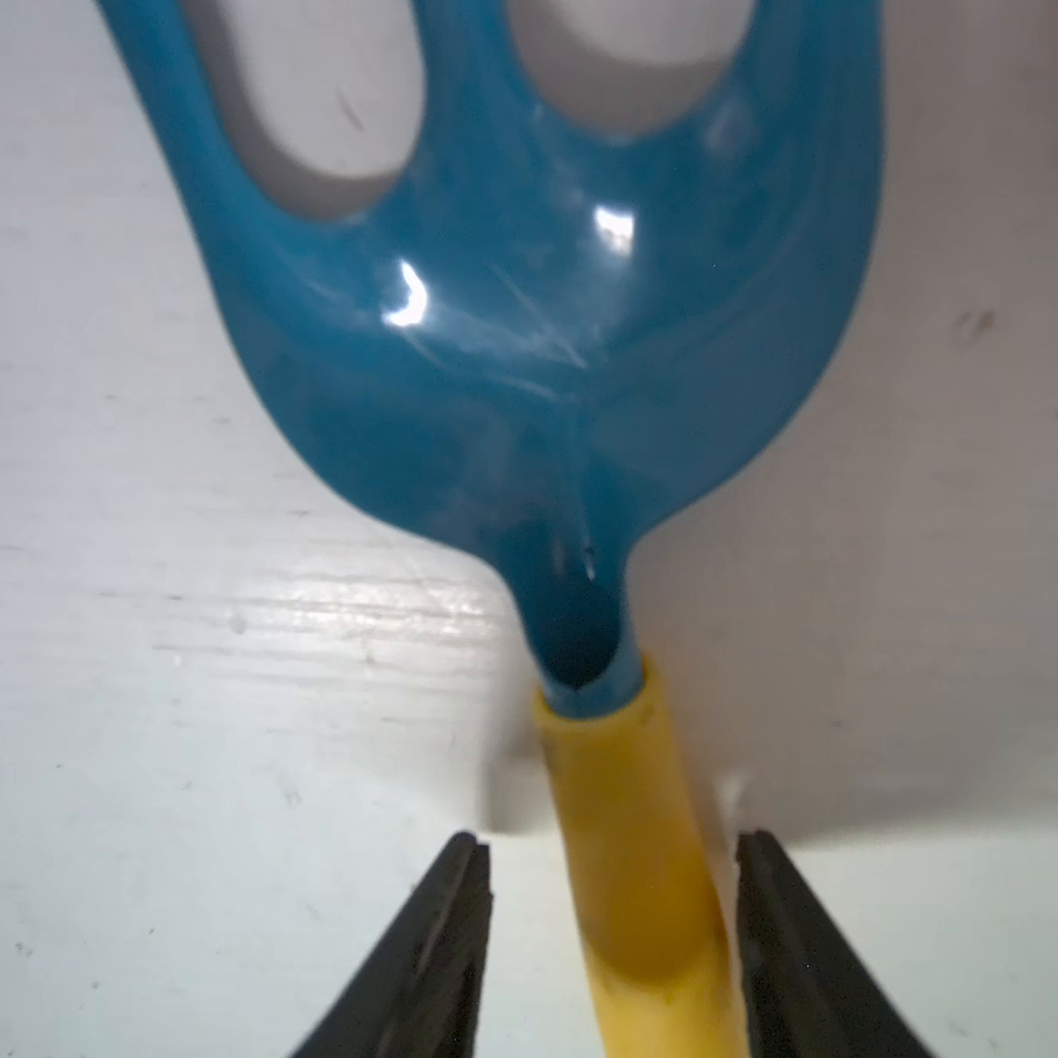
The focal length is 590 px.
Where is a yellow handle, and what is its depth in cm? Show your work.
Position in the image: (671, 1019)
Edges: (572, 888), (705, 857)
Apparent size = sqrt((705 - 572)^2 + (888 - 857)^2) = 137 px
Real size ≈ 1.9 cm
Depth = focal length * real size / apparent size = 590 * 1.9 / 137 = 8.2 cm
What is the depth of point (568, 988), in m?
0.120
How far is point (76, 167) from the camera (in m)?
0.064
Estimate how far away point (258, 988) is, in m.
0.125
